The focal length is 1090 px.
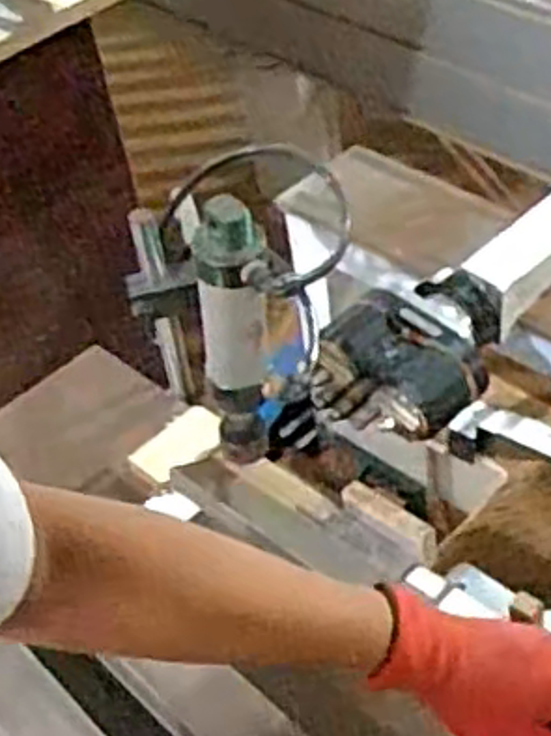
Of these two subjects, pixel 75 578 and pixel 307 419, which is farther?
pixel 307 419

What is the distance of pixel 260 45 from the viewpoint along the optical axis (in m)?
1.955

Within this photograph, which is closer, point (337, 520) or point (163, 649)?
point (163, 649)

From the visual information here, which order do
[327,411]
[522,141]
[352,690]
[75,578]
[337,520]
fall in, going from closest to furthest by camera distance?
[75,578]
[352,690]
[337,520]
[327,411]
[522,141]

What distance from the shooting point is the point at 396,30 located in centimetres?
170.7

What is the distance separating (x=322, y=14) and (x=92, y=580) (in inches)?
56.07

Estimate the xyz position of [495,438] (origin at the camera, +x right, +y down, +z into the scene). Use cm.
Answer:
(24.7, 7.8, 120.6)

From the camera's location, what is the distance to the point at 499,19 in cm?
152.9

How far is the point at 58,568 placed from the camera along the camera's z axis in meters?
0.550

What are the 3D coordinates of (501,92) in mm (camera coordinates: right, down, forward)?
(337, -410, 1621)

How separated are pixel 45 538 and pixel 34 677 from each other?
190 mm

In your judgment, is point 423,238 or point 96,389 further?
point 423,238

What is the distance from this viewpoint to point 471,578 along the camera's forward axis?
34.46 inches

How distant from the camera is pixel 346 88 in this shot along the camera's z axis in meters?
1.887

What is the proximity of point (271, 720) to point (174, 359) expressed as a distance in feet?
1.251

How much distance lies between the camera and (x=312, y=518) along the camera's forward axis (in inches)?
33.64

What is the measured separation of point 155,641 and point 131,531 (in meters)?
0.068

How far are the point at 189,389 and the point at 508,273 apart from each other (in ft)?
1.101

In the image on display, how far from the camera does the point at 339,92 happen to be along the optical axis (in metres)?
1.886

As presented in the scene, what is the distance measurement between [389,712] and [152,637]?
0.589 ft

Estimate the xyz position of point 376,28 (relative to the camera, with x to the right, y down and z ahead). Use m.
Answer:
(0.161, -0.538, 1.741)

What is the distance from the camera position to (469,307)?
3.305 ft

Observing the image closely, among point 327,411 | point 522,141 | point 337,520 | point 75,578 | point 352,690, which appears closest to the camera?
point 75,578
